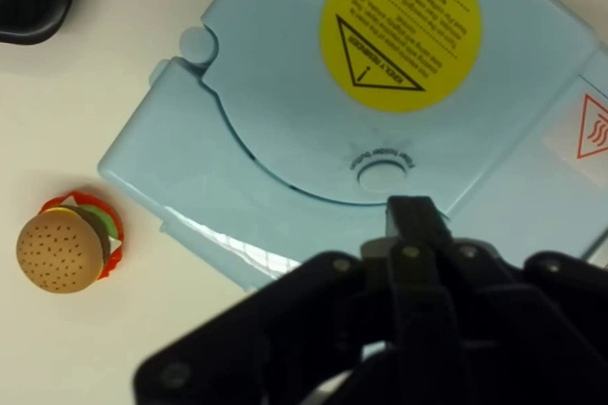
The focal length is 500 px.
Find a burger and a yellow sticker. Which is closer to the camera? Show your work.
Burger: at (63, 249), depth ≈ 39.1 cm
Yellow sticker: at (401, 29), depth ≈ 20.6 cm
Comparison: 20.6 < 39.1
Closer: yellow sticker
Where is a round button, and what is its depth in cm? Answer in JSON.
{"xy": [381, 177], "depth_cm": 21.6}
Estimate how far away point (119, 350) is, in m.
0.471
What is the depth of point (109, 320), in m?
0.465
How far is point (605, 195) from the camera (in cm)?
22.2
